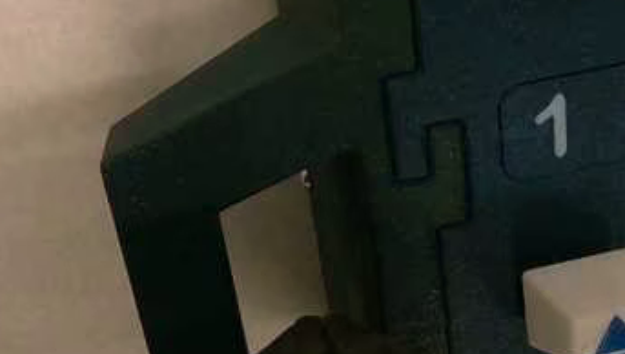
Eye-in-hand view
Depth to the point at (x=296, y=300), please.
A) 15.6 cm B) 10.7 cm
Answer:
A
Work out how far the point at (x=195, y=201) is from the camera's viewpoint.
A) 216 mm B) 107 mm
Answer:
B
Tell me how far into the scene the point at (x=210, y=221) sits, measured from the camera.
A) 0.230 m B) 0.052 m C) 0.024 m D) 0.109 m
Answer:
D
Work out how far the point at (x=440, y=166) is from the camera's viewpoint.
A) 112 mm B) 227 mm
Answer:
A
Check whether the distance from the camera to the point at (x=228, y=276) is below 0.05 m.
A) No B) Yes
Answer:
A
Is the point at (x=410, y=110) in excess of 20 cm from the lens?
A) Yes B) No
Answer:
B
